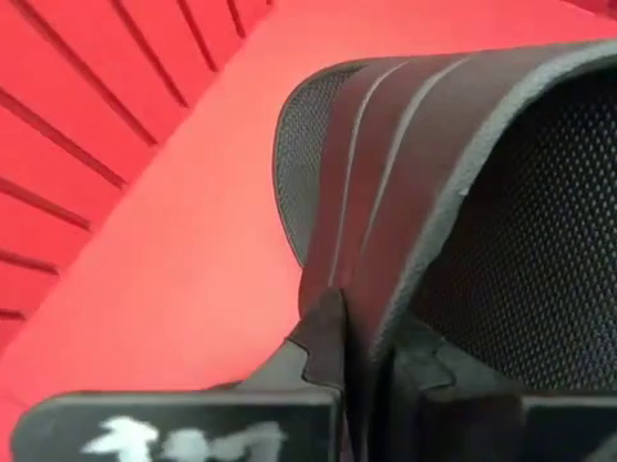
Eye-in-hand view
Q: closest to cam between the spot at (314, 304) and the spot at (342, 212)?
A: The spot at (314, 304).
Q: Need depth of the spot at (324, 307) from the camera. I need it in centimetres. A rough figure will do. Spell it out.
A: Nine centimetres.
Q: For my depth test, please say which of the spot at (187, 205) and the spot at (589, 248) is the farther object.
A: The spot at (187, 205).
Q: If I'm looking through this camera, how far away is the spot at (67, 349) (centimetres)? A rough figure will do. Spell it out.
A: Twenty-two centimetres.
